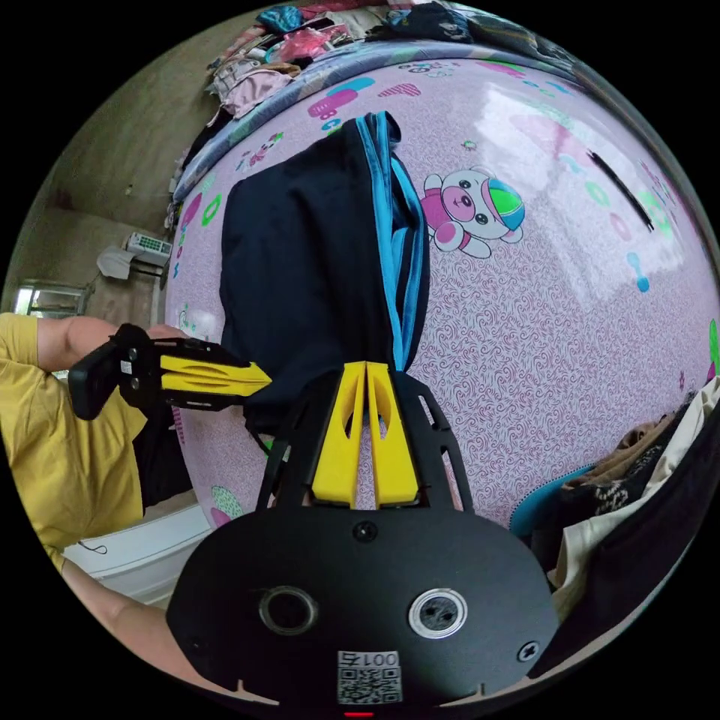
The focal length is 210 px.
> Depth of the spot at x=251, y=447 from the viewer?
40.3 centimeters.
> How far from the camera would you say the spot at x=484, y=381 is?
24.9 centimeters.
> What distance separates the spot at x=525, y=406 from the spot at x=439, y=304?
18.1 centimeters.
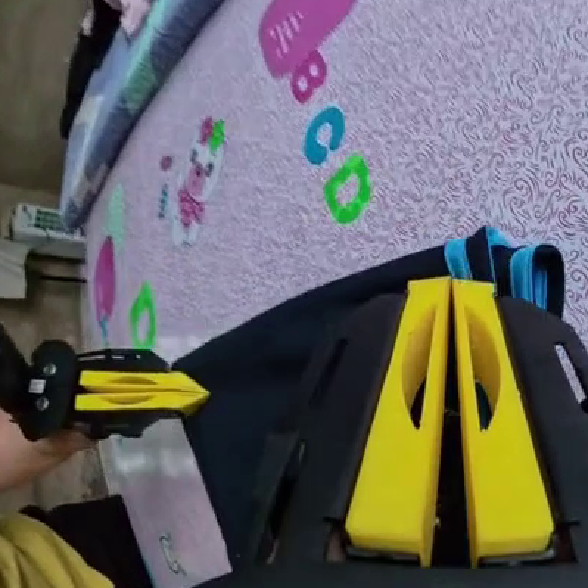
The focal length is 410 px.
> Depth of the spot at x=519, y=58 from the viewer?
25.6 centimeters.
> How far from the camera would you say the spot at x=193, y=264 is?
62.5 centimeters.
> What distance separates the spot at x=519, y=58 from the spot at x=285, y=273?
30.7 centimeters.
